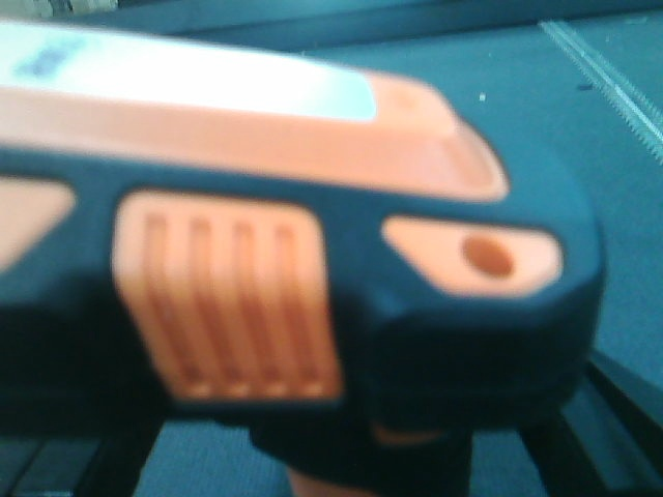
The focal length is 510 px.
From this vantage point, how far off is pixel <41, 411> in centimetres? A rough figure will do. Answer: 5 cm
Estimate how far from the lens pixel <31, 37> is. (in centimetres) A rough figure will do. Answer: 7 cm
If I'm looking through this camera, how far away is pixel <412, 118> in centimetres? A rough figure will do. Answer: 7 cm
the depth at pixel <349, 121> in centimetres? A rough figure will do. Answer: 6 cm
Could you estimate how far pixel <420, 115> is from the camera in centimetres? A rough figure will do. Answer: 7 cm
